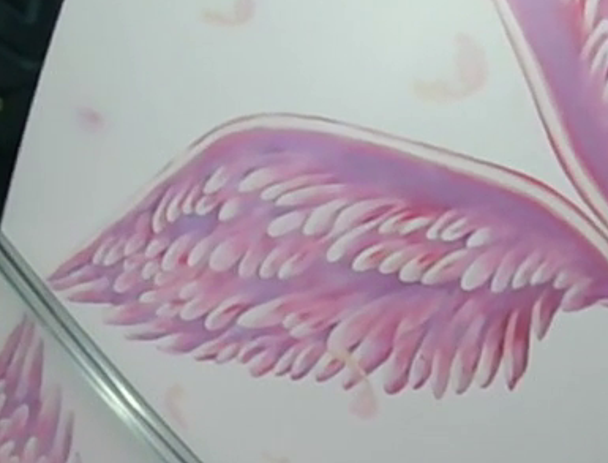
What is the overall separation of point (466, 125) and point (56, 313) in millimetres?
665

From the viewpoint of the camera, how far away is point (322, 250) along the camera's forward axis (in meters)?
0.624

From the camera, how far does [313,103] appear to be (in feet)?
1.893

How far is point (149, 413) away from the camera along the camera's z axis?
2.846ft

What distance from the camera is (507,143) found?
487 mm

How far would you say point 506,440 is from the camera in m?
0.563

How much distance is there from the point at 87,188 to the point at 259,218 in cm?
27.0

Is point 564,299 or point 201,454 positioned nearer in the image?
point 564,299

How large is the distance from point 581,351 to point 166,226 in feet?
1.503

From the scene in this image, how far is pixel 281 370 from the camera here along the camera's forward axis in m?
0.705

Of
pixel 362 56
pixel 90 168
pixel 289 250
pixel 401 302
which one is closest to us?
pixel 362 56

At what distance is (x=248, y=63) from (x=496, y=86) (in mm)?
233

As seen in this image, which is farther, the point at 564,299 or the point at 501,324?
the point at 501,324

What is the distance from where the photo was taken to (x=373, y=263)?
59.7 cm

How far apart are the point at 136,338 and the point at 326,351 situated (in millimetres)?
298

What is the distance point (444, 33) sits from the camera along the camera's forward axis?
48.5 cm

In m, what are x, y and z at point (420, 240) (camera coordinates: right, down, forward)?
(0.098, 0.007, 0.559)

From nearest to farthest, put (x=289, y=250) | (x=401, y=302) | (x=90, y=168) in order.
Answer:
(x=401, y=302) < (x=289, y=250) < (x=90, y=168)

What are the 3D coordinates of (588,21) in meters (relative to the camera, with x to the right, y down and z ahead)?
(0.200, -0.153, 0.419)

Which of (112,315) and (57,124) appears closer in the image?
(57,124)

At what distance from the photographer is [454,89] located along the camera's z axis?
498mm

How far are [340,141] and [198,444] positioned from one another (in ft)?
1.558

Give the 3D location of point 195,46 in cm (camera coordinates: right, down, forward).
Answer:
(-10.3, -18.3, 63.0)
